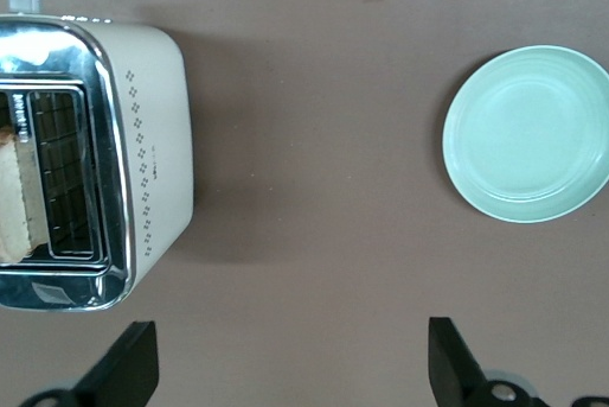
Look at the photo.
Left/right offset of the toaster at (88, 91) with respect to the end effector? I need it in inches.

left 6.7 in

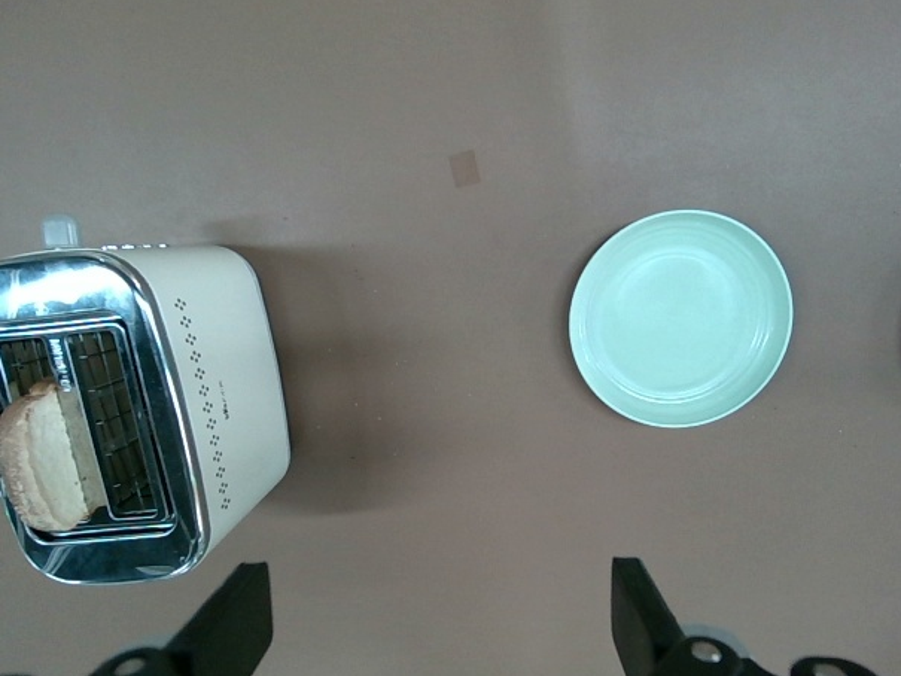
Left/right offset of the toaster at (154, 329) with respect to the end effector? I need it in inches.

left 8.4 in

